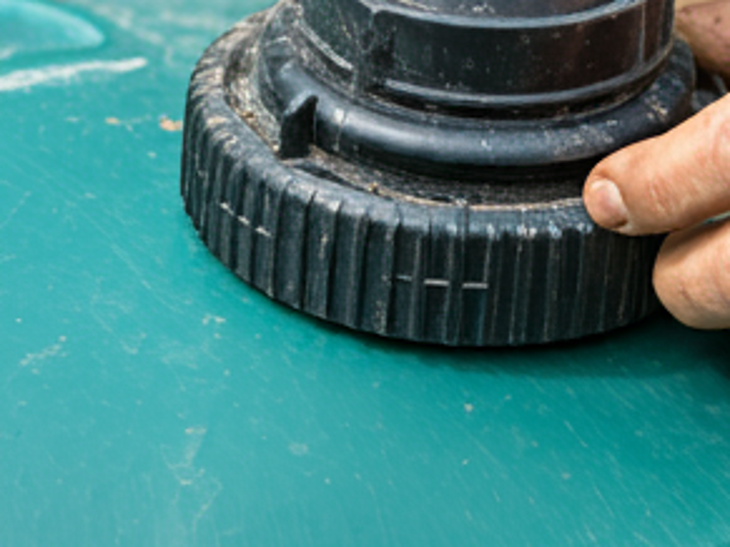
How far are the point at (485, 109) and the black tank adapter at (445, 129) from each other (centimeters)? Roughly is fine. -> 1 centimetre
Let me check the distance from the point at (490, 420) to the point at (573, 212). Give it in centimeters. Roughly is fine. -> 5 centimetres
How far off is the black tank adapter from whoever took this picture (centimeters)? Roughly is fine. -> 56 centimetres
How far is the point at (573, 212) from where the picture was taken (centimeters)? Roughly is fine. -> 56 centimetres
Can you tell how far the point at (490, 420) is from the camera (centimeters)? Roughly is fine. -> 55 centimetres
